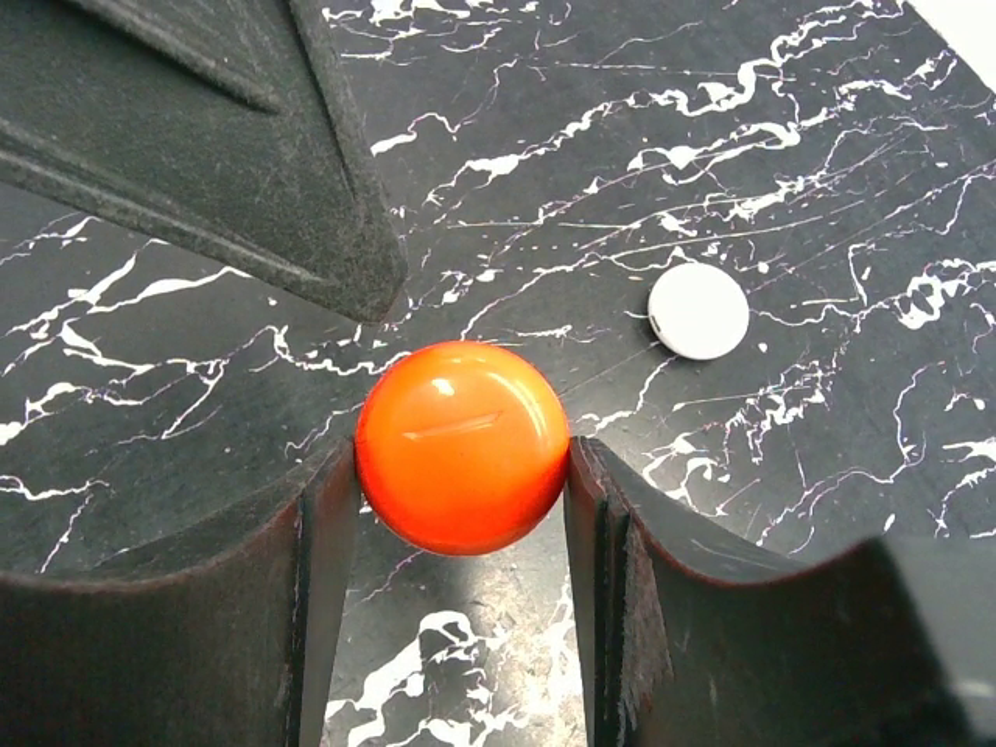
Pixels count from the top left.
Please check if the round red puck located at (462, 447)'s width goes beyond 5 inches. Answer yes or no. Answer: no
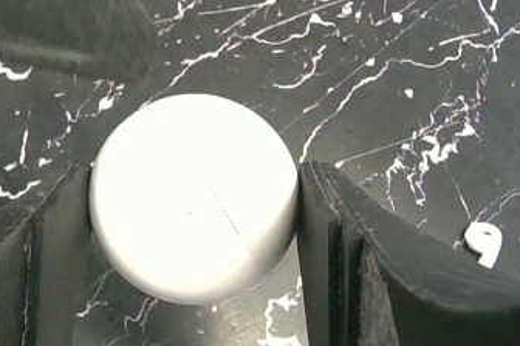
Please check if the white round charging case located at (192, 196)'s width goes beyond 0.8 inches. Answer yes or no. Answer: yes
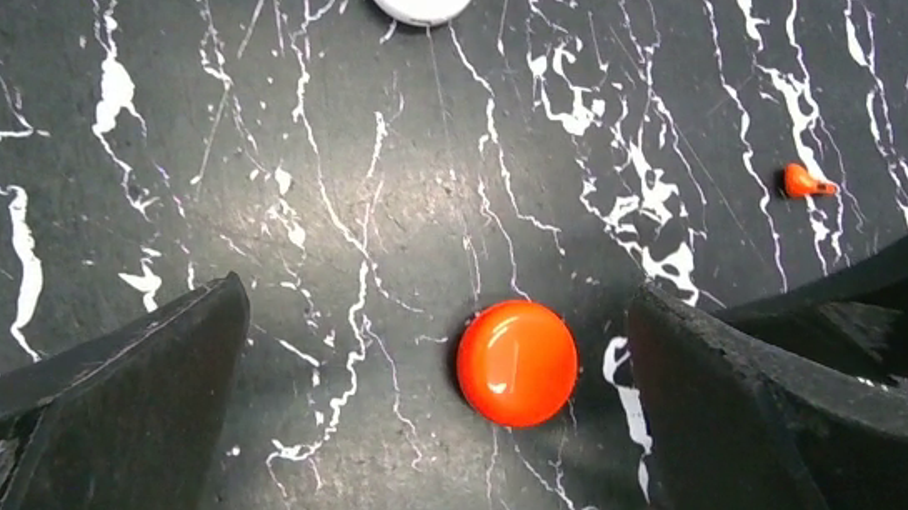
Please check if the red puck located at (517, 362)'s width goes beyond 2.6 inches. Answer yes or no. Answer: no
